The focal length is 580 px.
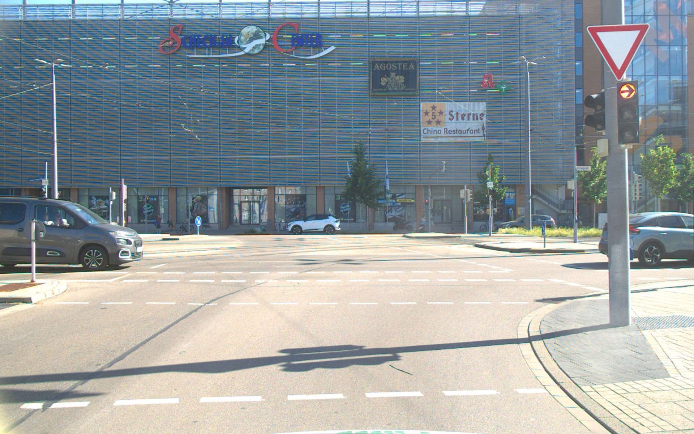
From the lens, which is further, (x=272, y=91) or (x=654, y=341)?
(x=272, y=91)

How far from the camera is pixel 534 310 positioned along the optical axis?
31.8 ft

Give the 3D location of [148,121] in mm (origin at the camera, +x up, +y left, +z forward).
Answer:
(9490, 22032, 63012)

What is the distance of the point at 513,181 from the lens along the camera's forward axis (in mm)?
62261

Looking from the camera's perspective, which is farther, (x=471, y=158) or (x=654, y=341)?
(x=471, y=158)

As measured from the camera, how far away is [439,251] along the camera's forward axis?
22.1 metres

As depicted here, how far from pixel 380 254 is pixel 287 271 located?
649cm

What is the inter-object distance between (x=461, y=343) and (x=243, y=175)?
57.3 metres

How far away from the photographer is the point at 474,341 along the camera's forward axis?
7.20m

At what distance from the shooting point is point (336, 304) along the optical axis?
390 inches

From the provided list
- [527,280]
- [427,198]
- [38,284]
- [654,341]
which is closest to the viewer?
[654,341]

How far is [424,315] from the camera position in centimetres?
894

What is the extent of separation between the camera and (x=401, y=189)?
63.2 meters

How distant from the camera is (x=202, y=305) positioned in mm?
9717

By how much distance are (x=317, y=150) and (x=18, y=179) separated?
107ft

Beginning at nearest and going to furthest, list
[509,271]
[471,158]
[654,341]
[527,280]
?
1. [654,341]
2. [527,280]
3. [509,271]
4. [471,158]

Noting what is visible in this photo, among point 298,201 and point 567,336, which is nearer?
point 567,336

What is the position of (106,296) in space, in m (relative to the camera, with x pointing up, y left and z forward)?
(-1.39, 4.32, 10.23)

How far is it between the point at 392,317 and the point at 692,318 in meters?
4.22

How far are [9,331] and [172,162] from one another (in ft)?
190

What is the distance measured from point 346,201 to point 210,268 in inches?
1884

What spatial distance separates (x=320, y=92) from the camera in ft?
205

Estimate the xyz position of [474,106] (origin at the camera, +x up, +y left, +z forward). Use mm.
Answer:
(10914, -13045, 62310)
